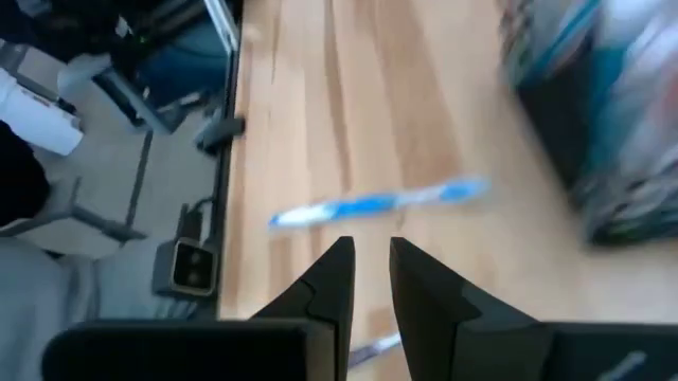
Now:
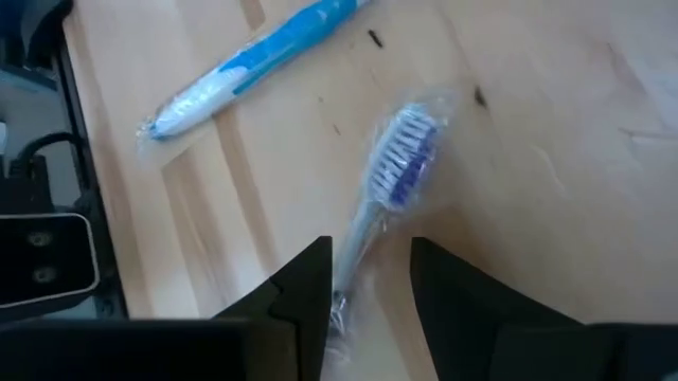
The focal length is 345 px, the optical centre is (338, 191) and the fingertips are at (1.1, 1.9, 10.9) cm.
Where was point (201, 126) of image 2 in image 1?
[301, 228]
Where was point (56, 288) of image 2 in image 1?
[196, 285]
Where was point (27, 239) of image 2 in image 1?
[190, 256]
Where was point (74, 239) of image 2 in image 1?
[207, 262]
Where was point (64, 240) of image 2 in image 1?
[203, 261]
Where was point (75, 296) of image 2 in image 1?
[201, 296]
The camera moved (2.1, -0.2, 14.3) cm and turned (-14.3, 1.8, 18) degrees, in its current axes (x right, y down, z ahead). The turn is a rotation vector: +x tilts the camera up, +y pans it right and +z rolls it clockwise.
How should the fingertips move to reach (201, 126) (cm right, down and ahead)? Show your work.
In image 1: (301, 228)
Lens distortion: small
Corrected for the turn = (301, 228) rotated by (14.3, -1.8, -18) degrees = (290, 154)
Parallax in x = 290 - 201 = 89 px
Pixels from centre = 290 - 338 = -48 px
Depth = (focal length · move right - pixels from centre · move ahead) / parallax = (345 · 2.1 - (-48) · 14.3) / 89 = (724.5 - (-686.4)) / 89 = 1410.9 / 89 = 15.9 cm
Right of the camera = (x - centre x) · depth / focal length = (201 - 338) · 15.9 / 345 = -6.3 cm
Down from the camera = (y - centre y) · depth / focal length = (126 - 191) · 15.9 / 345 = -3.0 cm
From the fingertips = (right, down, depth) - fingertips = (-6.3, -3.0, 15.9) - (1.1, 1.9, 10.9) = (-7.4, -4.9, 5.0) cm
Between the fingers? no
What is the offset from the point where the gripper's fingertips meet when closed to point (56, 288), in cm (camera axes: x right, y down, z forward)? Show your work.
In image 1: (196, 285)
Lens distortion: small
Corrected for the turn = (196, 285) rotated by (14.3, -1.8, -18) degrees = (212, 238)
Parallax in x = 212 - 56 = 156 px
Pixels from centre = 212 - 338 = -126 px
Depth = (focal length · move right - pixels from centre · move ahead) / parallax = (345 · 2.1 - (-126) · 14.3) / 156 = (724.5 - (-1801.8)) / 156 = 2526.3 / 156 = 16.2 cm
Right of the camera ≈ -13.4 cm
Down from the camera ≈ 4.6 cm
From the fingertips = (right, down, depth) - fingertips = (-13.4, 4.6, 16.2) - (1.1, 1.9, 10.9) = (-14.5, 2.7, 5.3) cm
Between the fingers? no
